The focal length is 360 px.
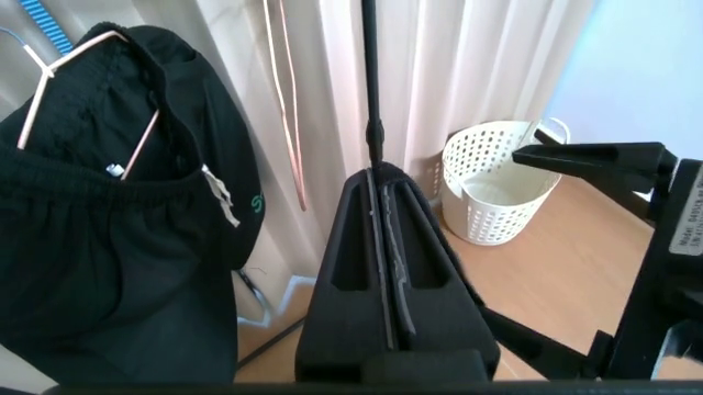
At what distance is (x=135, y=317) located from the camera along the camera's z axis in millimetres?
455

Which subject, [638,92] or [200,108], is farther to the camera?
[638,92]

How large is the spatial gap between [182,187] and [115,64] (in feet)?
0.631

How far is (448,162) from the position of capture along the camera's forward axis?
1385 mm

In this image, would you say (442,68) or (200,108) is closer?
(200,108)

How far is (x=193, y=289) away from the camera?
528 millimetres

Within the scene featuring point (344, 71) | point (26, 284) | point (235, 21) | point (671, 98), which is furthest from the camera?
point (671, 98)

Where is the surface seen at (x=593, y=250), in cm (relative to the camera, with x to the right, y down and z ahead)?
(90.2, 19.8, 132.8)

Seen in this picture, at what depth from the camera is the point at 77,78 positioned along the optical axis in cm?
45.7

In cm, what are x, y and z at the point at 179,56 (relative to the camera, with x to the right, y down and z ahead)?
(-27.2, -22.5, 56.3)

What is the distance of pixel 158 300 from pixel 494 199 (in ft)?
4.278

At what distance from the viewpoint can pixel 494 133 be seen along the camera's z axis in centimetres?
135.9

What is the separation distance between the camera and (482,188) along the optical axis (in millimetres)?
1495

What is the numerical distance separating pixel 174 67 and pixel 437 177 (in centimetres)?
104.6

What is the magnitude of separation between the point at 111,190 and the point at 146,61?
7.94 inches

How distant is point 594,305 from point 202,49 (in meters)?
1.380

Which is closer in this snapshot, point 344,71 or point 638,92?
point 344,71

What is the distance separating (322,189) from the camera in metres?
1.098

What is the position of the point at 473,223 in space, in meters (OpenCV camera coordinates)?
(0.433, 0.090, 1.264)

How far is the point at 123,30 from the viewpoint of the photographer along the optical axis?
464 mm

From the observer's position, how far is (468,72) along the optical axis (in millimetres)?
1075

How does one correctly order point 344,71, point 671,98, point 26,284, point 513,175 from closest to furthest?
point 26,284, point 344,71, point 671,98, point 513,175

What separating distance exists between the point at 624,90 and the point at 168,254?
1.465 metres
